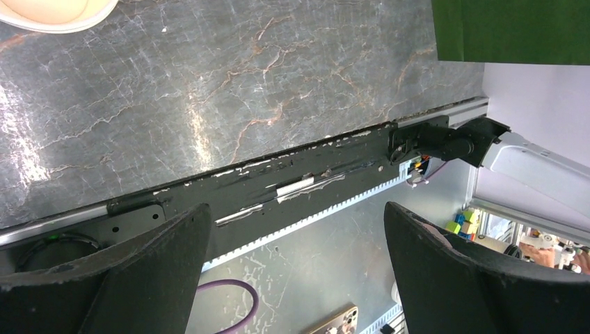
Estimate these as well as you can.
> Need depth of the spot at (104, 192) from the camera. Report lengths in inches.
In this image, the depth of the spot at (104, 192) is roughly 12.1 inches.
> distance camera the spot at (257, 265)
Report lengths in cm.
The z-distance from the camera to the spot at (257, 265) is 45.0 centimetres.
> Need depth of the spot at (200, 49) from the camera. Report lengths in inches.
The spot at (200, 49) lies at roughly 13.0 inches from the camera.
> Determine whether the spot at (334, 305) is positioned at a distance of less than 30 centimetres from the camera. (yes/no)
no
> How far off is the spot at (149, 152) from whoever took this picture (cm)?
From the viewpoint of this photo, the spot at (149, 152) is 32.5 centimetres away.
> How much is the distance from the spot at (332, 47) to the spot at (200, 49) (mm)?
The distance separating the spot at (332, 47) and the spot at (200, 49) is roughly 195 millimetres.
